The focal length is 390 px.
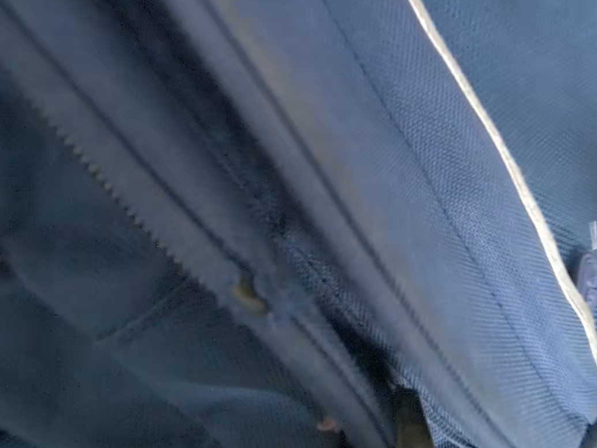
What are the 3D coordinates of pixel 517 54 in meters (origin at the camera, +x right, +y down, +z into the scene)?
(0.078, -0.057, 0.122)

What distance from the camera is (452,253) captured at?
0.092 metres

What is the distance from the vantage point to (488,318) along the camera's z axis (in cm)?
9.4

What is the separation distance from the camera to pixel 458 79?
9.4cm

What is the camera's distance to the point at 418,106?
0.298ft

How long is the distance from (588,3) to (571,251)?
98mm

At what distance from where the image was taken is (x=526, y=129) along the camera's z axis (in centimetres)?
12.4

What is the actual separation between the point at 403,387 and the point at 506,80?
100 millimetres

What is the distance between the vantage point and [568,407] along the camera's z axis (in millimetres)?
106

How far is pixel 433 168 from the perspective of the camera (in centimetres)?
9.3

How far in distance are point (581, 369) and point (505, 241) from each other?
51 millimetres

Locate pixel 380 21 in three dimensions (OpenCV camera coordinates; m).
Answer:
(0.019, -0.044, 0.086)

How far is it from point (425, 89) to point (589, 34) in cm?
10.8

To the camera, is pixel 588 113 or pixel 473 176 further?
pixel 588 113

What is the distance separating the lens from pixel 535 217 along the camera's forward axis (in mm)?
100

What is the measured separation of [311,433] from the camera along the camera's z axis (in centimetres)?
10.0

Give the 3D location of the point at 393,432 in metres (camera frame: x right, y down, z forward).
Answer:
(0.020, 0.040, 0.081)
